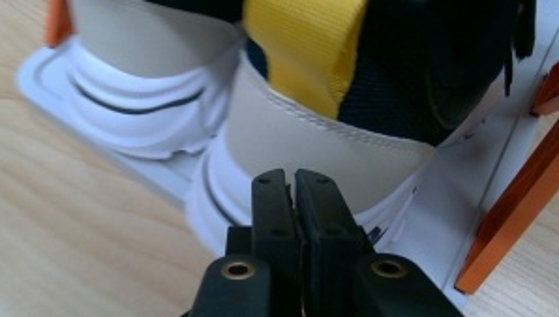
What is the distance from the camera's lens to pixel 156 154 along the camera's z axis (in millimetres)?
178

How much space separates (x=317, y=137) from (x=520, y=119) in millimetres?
155

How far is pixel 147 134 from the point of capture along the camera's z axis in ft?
0.559

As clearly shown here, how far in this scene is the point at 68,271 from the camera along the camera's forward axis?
16.5 centimetres

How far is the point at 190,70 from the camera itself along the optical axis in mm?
165

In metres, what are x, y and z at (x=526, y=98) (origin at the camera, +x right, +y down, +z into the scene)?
(0.131, -0.032, 0.225)

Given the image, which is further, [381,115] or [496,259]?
[496,259]

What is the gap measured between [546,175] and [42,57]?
23.8cm

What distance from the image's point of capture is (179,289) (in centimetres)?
16.4

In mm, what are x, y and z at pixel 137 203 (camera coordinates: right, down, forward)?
(-66, 21, 185)

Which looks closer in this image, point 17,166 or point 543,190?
point 543,190

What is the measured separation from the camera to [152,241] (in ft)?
0.574

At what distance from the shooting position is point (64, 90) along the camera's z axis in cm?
20.6

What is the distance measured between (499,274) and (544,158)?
5.8 centimetres

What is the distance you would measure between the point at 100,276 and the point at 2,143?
9.2 cm

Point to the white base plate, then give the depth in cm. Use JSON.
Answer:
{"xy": [505, 166], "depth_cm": 19.8}

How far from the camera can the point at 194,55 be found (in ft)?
0.530

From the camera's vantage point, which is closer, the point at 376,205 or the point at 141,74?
the point at 376,205
